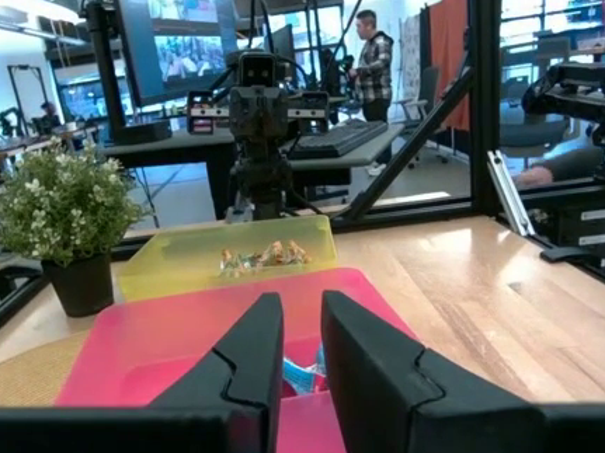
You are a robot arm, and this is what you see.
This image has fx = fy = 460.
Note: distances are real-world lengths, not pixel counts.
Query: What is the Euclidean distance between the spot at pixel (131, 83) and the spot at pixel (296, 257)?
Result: 0.821m.
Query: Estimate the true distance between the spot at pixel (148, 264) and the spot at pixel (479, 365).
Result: 0.417m.
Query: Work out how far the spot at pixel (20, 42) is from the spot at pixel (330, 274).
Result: 5.558m.
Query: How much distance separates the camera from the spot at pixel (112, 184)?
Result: 0.547m.
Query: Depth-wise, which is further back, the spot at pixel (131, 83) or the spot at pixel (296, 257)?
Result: The spot at pixel (131, 83).
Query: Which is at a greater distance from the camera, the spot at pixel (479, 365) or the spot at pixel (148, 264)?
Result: The spot at pixel (148, 264).
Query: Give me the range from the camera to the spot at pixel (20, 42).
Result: 4.603m.
